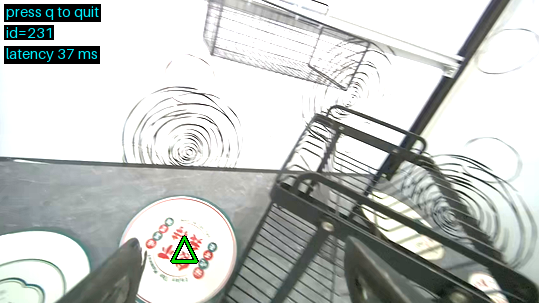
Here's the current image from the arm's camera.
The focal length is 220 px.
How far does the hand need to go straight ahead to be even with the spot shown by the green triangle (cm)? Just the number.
18.7
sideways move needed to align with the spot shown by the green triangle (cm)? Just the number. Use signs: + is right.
-10.2
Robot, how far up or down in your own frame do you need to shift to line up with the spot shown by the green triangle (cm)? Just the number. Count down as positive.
+26.6
